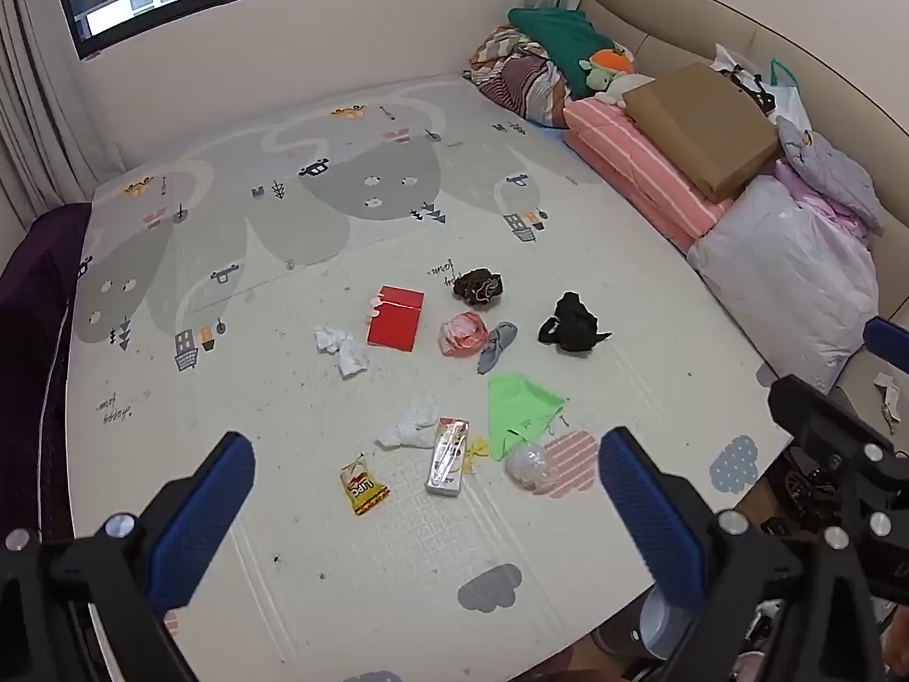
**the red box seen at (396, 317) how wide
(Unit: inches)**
about 3.4 in

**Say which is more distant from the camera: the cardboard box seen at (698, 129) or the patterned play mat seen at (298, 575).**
the cardboard box

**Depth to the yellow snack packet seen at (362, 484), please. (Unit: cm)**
about 66.3 cm

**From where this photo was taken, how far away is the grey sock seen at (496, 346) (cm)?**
about 80.5 cm

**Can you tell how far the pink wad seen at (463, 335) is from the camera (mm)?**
about 786 mm

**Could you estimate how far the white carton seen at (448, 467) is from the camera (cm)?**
about 67.4 cm

